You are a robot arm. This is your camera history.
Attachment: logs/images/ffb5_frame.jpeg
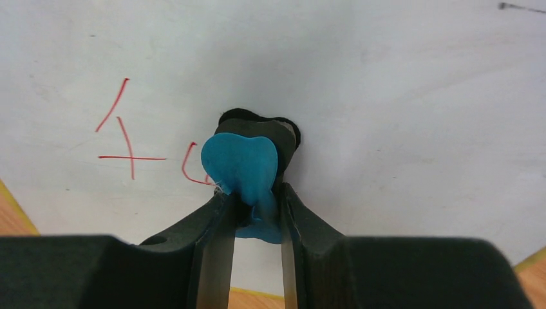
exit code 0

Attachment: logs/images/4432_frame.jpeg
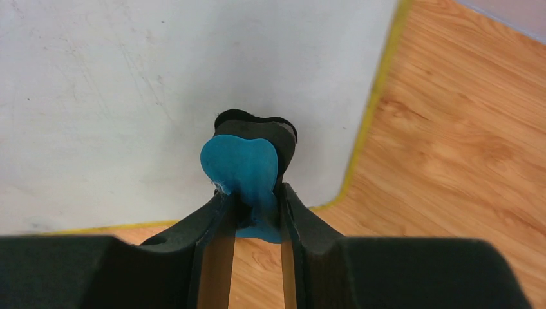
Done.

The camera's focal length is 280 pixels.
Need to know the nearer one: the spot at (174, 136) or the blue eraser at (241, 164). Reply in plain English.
Of the spot at (174, 136) and the blue eraser at (241, 164), the camera is closer to the blue eraser at (241, 164).
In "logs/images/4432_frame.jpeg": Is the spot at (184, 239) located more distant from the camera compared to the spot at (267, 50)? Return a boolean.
False
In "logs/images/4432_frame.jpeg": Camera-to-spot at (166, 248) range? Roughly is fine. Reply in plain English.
The depth of the spot at (166, 248) is 6 centimetres.
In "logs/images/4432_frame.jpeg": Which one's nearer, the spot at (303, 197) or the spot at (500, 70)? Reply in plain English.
Of the spot at (303, 197) and the spot at (500, 70), the one in front from the camera's view is the spot at (303, 197).
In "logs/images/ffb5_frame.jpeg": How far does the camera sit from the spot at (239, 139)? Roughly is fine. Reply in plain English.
The spot at (239, 139) is at a depth of 11 centimetres.
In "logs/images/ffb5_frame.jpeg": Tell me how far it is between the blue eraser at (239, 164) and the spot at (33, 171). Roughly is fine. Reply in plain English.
The estimated distance from the spot at (33, 171) to the blue eraser at (239, 164) is 15 centimetres.
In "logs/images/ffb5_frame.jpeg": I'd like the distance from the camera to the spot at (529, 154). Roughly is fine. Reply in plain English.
Relative to the camera, the spot at (529, 154) sits at a depth of 13 centimetres.
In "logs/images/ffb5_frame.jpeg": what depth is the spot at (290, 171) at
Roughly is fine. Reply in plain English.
The estimated depth of the spot at (290, 171) from the camera is 15 centimetres.
